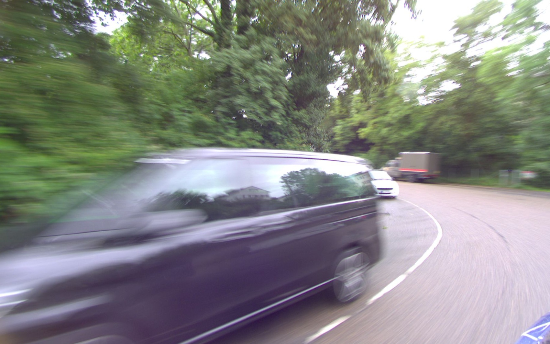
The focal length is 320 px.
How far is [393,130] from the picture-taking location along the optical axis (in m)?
36.1

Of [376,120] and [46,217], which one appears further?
[376,120]

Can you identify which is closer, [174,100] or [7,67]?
[7,67]

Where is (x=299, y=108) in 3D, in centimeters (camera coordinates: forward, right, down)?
(1450, 111, -273)

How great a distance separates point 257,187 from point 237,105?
8.44 meters

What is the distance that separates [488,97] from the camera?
29484 millimetres

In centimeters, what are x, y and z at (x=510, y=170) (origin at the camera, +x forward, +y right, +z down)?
(3232, 2368, -13)

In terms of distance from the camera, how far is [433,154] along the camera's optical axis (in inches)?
1267

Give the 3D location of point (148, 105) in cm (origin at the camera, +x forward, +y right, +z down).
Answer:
(1135, -447, -227)

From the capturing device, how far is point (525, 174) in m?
28.6

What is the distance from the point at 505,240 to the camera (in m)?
7.53

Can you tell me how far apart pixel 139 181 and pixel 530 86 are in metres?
28.3

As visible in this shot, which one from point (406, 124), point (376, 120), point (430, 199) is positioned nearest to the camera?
point (430, 199)

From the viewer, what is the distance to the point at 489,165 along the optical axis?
1282 inches

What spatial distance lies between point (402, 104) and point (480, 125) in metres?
7.77

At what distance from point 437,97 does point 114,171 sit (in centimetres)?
3500

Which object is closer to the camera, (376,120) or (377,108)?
(376,120)

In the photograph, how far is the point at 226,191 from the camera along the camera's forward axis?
3.18 m

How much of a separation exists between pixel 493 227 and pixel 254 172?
29.4 ft

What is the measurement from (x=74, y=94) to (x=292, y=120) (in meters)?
8.81

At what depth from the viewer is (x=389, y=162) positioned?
36244mm

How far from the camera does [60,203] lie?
324cm

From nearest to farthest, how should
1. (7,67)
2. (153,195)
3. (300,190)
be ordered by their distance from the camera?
1. (153,195)
2. (300,190)
3. (7,67)
